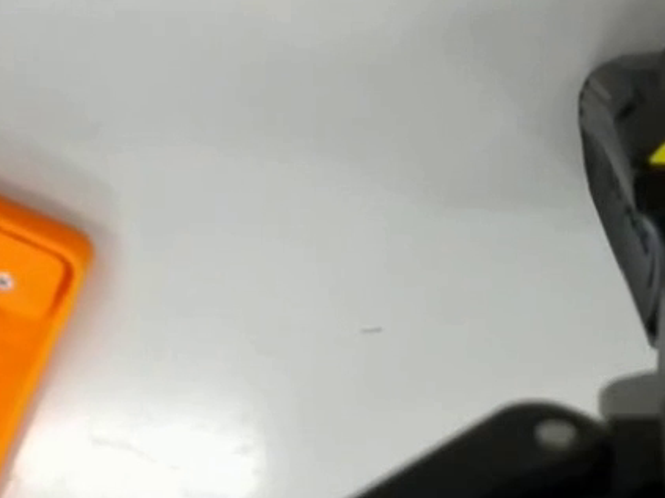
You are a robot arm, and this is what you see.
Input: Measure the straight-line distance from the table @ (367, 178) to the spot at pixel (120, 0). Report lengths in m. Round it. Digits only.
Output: 0.07
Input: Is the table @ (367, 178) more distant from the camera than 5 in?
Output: Yes
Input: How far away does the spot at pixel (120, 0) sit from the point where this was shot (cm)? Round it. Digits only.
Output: 27
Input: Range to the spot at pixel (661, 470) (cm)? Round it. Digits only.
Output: 12
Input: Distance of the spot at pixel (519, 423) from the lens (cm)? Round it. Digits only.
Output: 12
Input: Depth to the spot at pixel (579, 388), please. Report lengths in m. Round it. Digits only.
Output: 0.29
